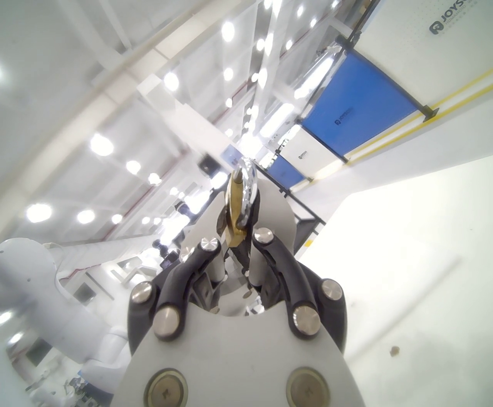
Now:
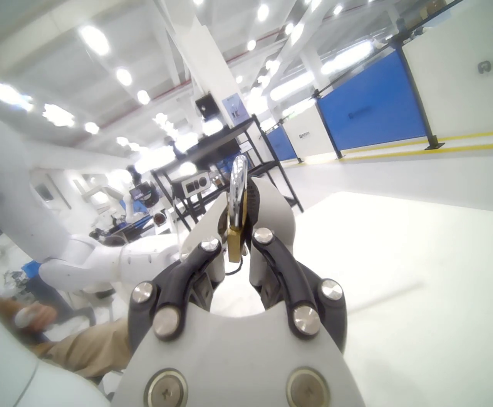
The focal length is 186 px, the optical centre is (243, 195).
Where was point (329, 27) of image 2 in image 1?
[288, 61]
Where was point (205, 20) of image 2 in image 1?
[185, 99]
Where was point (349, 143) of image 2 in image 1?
[349, 145]
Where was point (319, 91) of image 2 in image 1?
[299, 115]
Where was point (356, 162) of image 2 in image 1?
[363, 160]
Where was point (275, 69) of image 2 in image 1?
[256, 112]
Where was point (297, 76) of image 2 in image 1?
[277, 110]
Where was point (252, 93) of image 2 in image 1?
[243, 139]
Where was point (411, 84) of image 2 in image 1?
[380, 73]
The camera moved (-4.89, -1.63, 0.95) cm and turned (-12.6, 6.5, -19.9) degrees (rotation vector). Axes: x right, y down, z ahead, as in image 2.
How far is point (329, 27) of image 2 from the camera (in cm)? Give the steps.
In image 1: (288, 61)
Lens distortion: too large to triangulate
Estimated depth ≈ 504.0 cm
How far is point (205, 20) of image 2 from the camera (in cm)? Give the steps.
In image 1: (185, 99)
Lens distortion: too large to triangulate
Estimated depth ≈ 368.2 cm
